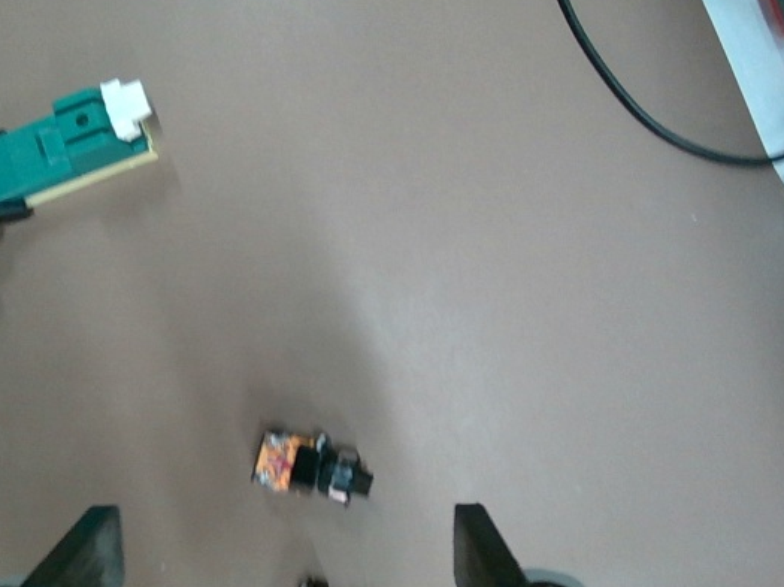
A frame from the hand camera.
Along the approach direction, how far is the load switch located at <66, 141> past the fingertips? 0.236 metres
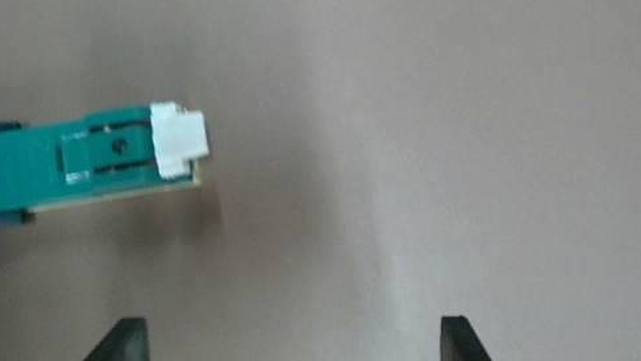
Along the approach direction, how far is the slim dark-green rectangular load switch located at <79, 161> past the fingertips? 0.119 metres
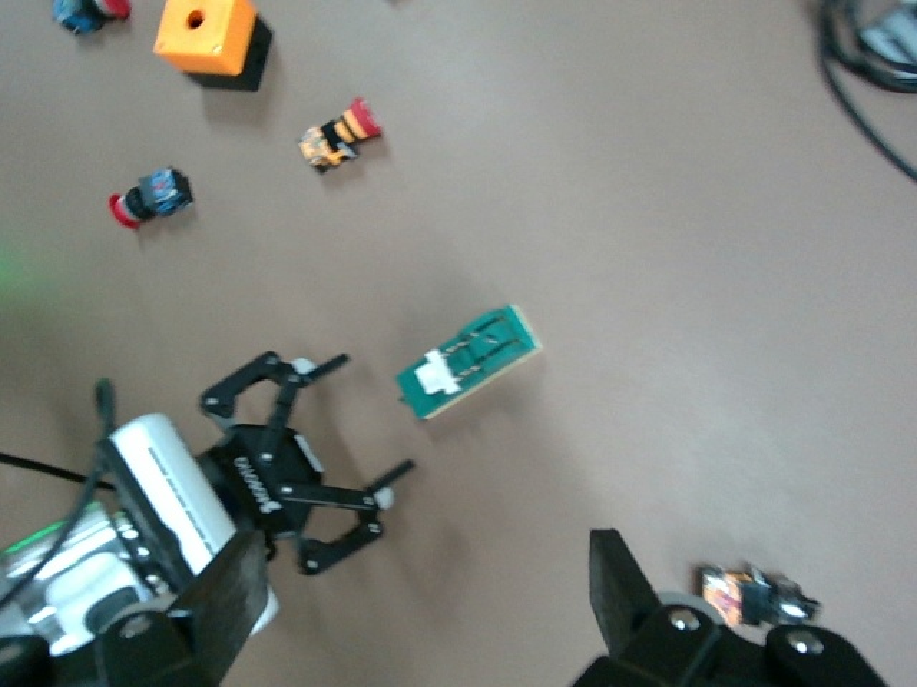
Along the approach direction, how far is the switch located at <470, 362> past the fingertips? 0.298 metres
